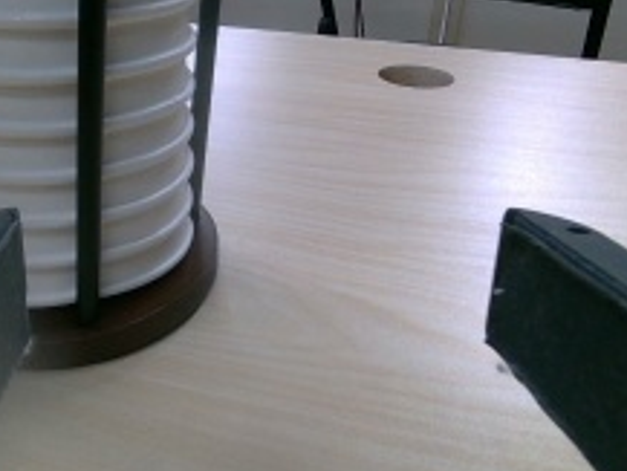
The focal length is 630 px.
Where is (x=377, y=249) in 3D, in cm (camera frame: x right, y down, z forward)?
(2.3, 0.5, 24.9)

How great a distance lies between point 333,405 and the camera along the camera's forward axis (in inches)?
7.09

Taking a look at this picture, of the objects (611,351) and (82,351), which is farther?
(82,351)

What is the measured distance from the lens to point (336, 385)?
7.34 inches

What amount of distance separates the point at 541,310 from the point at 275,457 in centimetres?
9.4

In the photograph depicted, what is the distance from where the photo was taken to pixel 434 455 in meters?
0.17

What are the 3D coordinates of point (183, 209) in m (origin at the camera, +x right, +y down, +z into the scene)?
(-0.043, -0.008, 0.202)

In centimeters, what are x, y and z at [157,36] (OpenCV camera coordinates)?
(-4.1, -5.3, 16.0)

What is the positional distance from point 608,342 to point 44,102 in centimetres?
12.9

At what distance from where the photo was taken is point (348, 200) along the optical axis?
28.0 centimetres

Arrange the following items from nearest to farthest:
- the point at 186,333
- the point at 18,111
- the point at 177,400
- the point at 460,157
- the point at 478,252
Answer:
the point at 18,111, the point at 177,400, the point at 186,333, the point at 478,252, the point at 460,157

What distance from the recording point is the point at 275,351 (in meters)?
0.20

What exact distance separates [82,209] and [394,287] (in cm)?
11.6

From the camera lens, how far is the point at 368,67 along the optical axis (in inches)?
17.62

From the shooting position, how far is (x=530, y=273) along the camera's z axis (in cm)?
9.3

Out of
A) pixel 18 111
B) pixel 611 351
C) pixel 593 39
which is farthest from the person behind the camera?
pixel 593 39

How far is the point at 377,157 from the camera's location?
321 millimetres

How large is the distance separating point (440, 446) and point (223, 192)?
14.8cm

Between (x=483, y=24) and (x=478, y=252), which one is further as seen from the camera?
(x=483, y=24)

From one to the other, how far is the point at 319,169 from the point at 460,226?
0.07 meters

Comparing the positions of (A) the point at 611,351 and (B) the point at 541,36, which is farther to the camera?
(B) the point at 541,36

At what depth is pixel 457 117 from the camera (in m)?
0.37

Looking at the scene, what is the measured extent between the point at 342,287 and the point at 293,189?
0.07 meters
